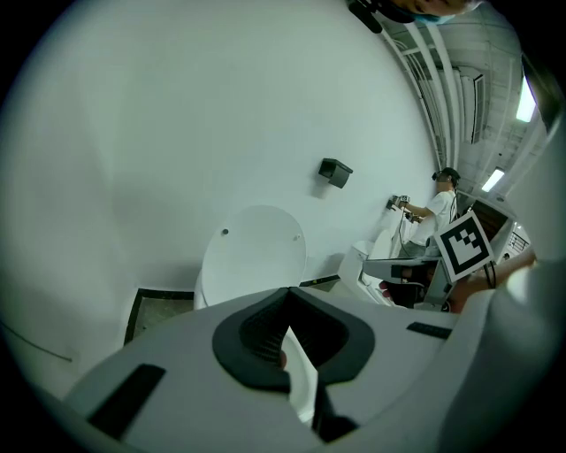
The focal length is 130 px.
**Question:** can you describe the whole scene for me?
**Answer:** a gripper with dark fingers is in the foreground, pointed toward a white toilet with a raised lid by a pale wall. a small dark box is mounted on the wall, and to the right someone in a white top and dark cap stands near more equipment, including a square black-and-white marker. pipes and bright lights run along the ceiling.

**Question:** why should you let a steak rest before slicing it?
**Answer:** resting helps the meat hold onto its juices so less runs out when you cut it.

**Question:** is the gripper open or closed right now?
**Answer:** it looks open

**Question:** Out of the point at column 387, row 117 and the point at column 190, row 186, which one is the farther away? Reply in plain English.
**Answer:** I'd go with the point at column 387, row 117.

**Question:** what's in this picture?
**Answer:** a fisheye view from a gripper facing a white toilet with its lid up against a plain wall, with people and equipment off to the right.

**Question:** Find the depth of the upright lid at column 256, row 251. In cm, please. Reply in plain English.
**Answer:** That's 41.4 cm.

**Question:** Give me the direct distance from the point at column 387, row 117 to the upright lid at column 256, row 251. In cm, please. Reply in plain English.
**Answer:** It comes to 139.5 cm.

